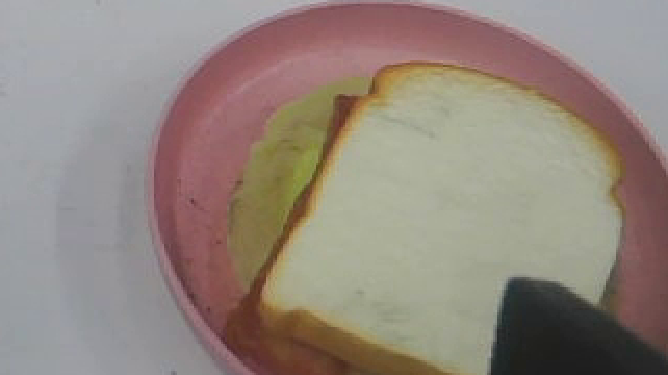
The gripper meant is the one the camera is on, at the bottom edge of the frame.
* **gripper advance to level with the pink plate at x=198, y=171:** 11.1 in.
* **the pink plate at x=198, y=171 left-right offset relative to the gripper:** 0.3 in right.
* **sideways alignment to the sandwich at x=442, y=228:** 3.6 in right.
